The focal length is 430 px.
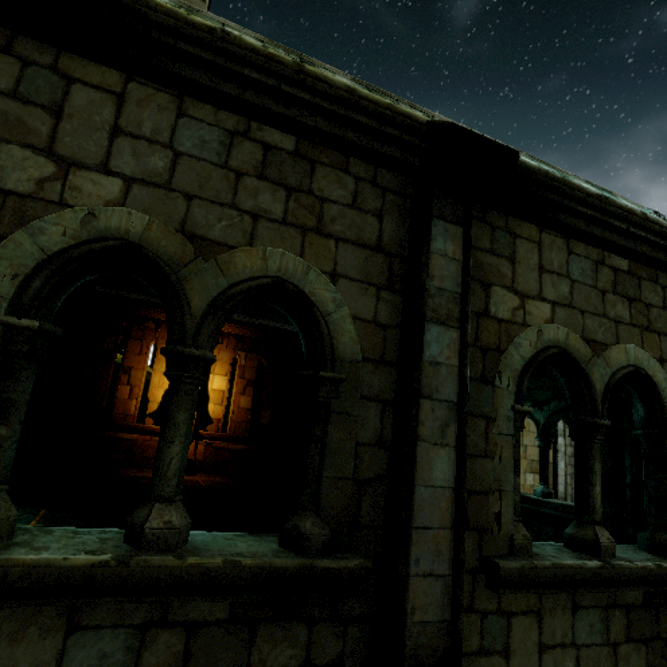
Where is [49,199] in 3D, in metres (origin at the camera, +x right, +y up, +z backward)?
(-1.73, 0.81, -2.51)

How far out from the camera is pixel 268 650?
2640 mm

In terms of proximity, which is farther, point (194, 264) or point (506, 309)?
point (506, 309)

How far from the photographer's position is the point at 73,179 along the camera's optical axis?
2.58 metres

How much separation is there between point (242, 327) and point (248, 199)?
12.0 meters

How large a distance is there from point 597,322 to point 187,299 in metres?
3.97

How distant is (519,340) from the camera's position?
397cm

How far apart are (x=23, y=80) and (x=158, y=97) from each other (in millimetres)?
789

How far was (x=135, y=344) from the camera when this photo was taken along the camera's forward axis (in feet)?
44.3

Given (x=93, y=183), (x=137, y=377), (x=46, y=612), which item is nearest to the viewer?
(x=46, y=612)

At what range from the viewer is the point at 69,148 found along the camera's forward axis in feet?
8.52

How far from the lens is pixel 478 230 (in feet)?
13.1

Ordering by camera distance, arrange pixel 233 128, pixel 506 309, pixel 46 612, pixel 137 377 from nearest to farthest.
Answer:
pixel 46 612, pixel 233 128, pixel 506 309, pixel 137 377

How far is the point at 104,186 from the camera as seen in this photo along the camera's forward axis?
2657 mm

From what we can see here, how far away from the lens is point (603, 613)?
387 centimetres

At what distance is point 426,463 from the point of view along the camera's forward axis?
318 cm

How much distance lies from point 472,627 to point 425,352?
208 centimetres

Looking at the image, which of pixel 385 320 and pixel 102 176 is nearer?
pixel 102 176

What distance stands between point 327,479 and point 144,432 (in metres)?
11.9

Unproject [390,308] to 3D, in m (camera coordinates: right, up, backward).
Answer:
(0.44, 0.20, -3.44)

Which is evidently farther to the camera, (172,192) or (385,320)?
(385,320)

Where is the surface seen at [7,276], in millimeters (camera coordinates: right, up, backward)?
(-1865, 326, -2346)

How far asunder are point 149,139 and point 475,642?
14.1ft
